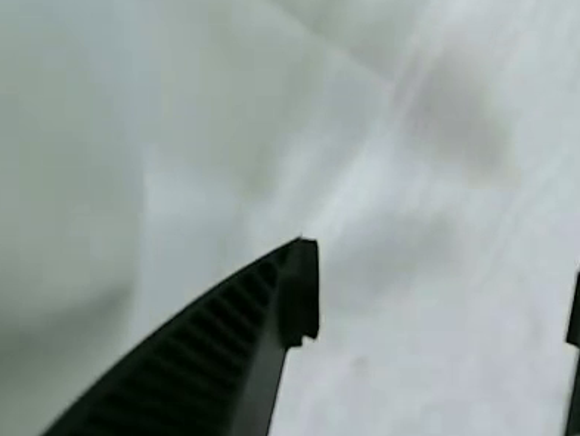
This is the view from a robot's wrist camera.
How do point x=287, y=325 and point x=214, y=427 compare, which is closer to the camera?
point x=214, y=427
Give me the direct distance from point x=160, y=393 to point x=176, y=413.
0.4 cm
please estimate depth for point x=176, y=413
9.1 cm
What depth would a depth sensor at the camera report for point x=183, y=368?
9.8 cm
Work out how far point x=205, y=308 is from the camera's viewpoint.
11.0 cm
